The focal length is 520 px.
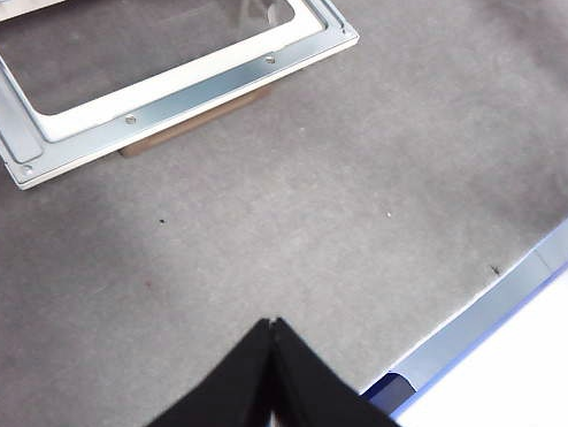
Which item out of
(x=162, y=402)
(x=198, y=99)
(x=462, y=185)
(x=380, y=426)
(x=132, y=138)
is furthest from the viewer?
(x=462, y=185)

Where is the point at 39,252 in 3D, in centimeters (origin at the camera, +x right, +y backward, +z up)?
(-16.9, -35.7, -2.7)

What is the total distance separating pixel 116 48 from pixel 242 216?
0.18 m

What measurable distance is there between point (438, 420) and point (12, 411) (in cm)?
28.7

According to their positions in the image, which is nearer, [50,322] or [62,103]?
[50,322]

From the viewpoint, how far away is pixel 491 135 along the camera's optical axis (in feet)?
1.63

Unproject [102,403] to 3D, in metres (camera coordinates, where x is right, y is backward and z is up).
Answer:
(-0.116, -0.329, -0.121)

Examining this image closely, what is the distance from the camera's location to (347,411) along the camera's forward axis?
0.09 metres

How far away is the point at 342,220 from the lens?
424 millimetres

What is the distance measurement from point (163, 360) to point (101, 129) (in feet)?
0.54

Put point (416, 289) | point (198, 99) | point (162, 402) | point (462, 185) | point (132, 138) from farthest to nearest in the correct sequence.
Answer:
point (462, 185) > point (416, 289) > point (198, 99) > point (132, 138) > point (162, 402)

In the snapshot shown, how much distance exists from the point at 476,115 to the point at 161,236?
1.034 ft

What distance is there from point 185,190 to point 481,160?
0.879 ft

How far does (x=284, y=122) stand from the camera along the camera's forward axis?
0.45m

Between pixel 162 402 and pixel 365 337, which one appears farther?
pixel 365 337

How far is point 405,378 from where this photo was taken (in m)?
0.38

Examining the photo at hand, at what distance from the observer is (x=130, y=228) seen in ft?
1.25

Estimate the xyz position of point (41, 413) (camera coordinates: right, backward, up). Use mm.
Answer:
(-150, -319, -124)

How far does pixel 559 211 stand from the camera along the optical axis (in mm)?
478

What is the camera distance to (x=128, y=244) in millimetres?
374

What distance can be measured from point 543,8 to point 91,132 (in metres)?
0.50

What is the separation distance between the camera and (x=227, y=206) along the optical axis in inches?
15.95

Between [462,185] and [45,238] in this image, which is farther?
[462,185]
